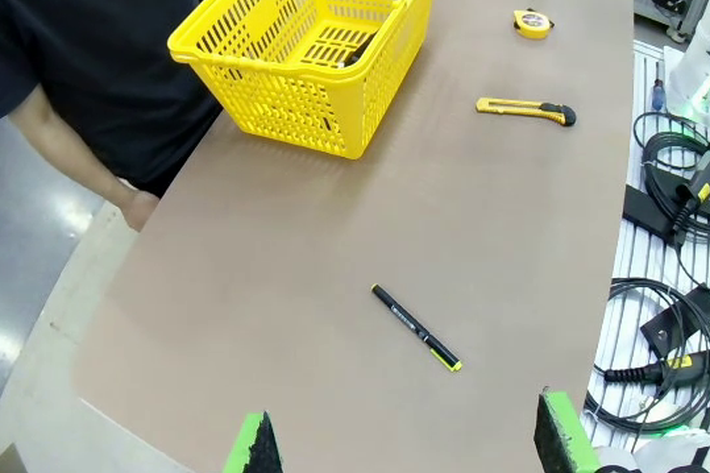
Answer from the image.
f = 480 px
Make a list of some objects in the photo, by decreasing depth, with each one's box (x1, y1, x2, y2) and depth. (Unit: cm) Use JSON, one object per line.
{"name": "yellow tape measure", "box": [514, 8, 555, 40], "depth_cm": 70.3}
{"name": "yellow utility knife", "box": [477, 97, 577, 126], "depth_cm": 61.9}
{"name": "black marker pen", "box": [371, 285, 462, 372], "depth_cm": 50.1}

